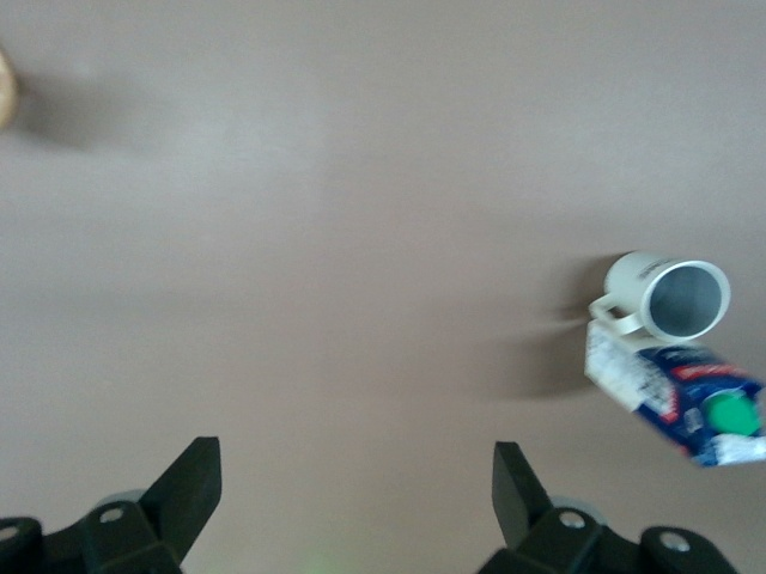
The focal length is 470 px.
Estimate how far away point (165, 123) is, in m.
0.520
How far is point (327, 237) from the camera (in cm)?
54.5
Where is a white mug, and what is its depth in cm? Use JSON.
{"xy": [674, 298], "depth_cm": 51.9}
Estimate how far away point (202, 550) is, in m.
0.651
